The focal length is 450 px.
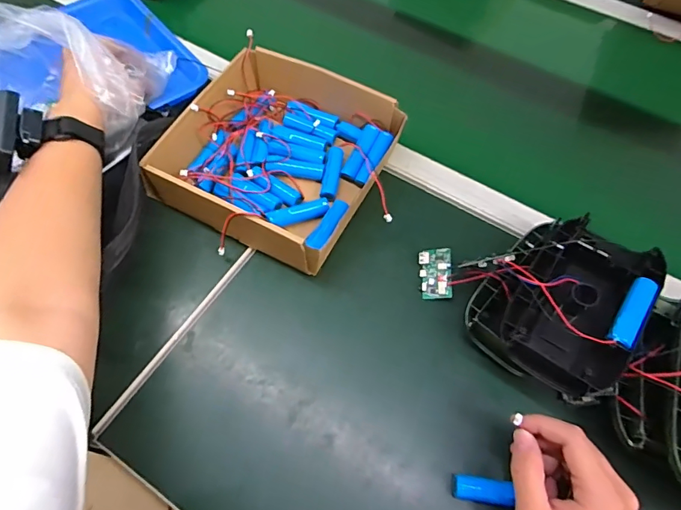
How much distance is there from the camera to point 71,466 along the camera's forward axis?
0.25 m

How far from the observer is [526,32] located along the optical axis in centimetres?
96.0

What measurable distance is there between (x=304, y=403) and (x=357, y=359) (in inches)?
2.48

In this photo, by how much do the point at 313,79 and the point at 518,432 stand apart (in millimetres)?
432

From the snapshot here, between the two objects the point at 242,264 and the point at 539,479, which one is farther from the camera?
the point at 242,264

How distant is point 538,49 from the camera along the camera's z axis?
0.96 m

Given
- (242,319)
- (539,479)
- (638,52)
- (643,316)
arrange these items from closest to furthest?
(539,479), (643,316), (242,319), (638,52)

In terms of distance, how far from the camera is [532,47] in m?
0.97

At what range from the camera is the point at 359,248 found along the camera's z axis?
48.0 cm

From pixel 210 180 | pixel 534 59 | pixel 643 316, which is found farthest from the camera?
pixel 534 59

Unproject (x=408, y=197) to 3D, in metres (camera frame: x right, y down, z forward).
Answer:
(0.079, -0.067, 0.520)

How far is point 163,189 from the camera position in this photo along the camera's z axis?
1.598 feet

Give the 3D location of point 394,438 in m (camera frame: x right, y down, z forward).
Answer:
(0.048, 0.162, 0.396)

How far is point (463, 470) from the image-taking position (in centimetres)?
38.1

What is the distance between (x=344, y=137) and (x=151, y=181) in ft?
0.73

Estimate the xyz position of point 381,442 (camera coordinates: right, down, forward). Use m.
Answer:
(0.036, 0.165, 0.395)

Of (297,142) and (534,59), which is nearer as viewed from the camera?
(297,142)

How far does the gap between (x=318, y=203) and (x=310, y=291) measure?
96 millimetres

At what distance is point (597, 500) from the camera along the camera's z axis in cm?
30.0

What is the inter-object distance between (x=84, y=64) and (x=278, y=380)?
1.190 ft

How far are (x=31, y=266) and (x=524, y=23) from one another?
1.01 metres

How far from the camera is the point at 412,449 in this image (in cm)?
39.1

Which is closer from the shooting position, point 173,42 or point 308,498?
point 308,498
